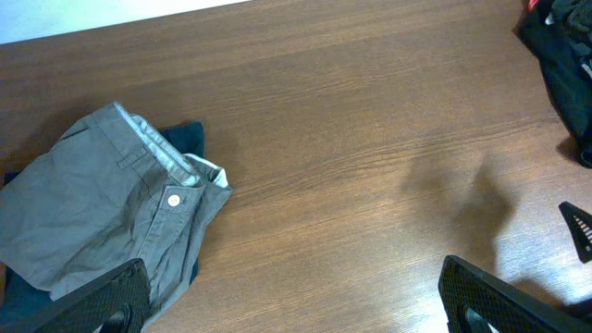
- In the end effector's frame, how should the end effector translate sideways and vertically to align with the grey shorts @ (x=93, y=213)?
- 28.0 centimeters to the left, then 16.6 centimeters down
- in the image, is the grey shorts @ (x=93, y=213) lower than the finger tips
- No
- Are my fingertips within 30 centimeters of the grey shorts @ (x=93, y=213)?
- No
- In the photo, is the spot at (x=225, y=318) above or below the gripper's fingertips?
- Below
